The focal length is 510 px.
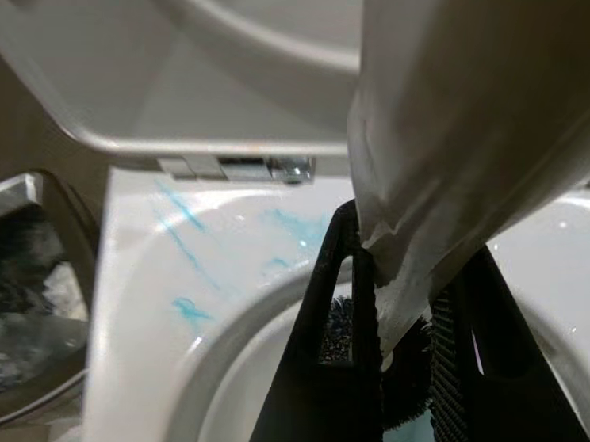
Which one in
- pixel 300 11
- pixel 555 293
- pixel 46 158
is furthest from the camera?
pixel 46 158

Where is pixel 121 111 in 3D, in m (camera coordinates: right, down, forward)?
(-0.096, -0.061, 0.299)

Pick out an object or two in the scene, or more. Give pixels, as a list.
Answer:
- brush [409, 383]

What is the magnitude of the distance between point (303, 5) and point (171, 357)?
222mm

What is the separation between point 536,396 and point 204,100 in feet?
0.786

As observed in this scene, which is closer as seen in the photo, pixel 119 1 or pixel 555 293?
pixel 119 1

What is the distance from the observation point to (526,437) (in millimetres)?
67

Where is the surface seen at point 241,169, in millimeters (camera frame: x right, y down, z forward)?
(-33, -33, 335)

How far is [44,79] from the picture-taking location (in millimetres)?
285

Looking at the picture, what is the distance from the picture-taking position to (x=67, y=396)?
0.472 m

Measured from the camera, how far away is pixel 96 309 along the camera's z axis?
344 mm

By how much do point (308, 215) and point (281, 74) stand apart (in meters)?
0.111

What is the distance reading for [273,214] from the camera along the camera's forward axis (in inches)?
13.35

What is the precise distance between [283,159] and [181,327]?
12.4cm

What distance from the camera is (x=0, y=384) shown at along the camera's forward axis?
49.2cm

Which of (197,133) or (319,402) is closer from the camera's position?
(319,402)

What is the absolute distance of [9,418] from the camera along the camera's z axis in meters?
0.464

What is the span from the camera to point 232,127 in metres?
0.297
